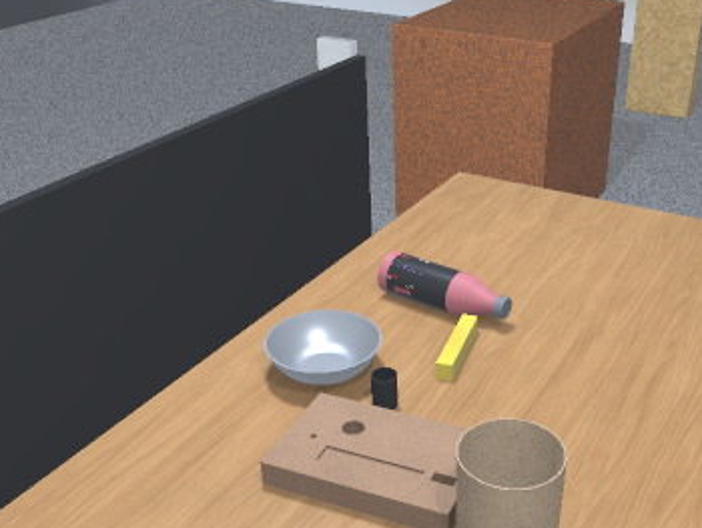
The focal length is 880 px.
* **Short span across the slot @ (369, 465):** 25 millimeters
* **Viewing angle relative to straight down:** 63°
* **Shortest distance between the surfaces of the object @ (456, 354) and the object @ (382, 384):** 65 millimeters
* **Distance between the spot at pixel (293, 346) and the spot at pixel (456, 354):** 207 millimeters
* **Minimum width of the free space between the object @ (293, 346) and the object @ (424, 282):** 109 millimeters
